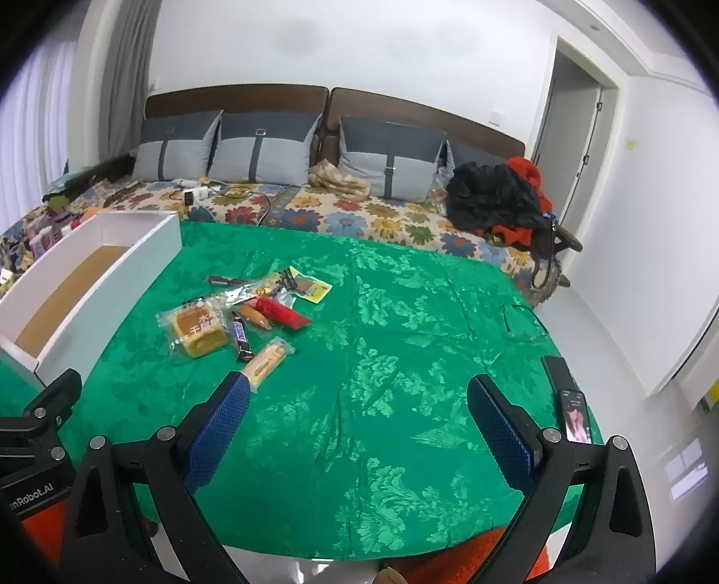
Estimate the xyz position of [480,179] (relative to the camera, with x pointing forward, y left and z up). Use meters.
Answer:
(1.127, -0.586, 0.558)

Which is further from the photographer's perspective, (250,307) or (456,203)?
(456,203)

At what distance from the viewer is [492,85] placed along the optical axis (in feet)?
3.93

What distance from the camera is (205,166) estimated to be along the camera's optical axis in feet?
4.11

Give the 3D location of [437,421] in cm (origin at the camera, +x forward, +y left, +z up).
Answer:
(35.1, -11.4, -17.2)

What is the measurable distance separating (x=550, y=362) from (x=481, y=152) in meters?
1.34

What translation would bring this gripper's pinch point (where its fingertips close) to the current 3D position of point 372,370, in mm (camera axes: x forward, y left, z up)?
(277, -23, -71)

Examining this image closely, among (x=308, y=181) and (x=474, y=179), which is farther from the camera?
(x=308, y=181)

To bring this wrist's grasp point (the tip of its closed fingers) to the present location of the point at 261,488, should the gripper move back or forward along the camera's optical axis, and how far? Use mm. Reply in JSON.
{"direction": "forward", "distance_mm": 113}

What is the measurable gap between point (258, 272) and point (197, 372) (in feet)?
0.87

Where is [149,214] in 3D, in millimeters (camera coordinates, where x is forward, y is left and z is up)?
(495, 480, 195)

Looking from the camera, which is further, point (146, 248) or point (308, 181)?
point (308, 181)

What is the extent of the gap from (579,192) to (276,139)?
2309mm

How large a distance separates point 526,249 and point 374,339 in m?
1.14

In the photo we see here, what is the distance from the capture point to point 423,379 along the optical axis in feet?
1.33

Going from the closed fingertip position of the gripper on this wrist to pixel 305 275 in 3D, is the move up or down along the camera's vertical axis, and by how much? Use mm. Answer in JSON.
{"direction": "up", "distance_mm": 84}

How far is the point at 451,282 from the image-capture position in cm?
66.1

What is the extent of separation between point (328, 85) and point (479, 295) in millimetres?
1418

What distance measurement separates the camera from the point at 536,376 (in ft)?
1.45

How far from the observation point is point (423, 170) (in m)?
1.32

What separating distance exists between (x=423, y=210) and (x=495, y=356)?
1.04 m

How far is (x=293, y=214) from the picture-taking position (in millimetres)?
1020

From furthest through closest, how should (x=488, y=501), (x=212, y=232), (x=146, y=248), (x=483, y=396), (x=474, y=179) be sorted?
(x=474, y=179)
(x=212, y=232)
(x=146, y=248)
(x=488, y=501)
(x=483, y=396)

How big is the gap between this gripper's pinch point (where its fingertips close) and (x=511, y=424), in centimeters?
7.5

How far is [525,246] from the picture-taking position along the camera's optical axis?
3.862ft

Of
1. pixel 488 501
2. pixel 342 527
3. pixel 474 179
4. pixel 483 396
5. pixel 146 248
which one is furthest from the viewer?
pixel 474 179

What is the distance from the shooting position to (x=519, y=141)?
52.88 inches
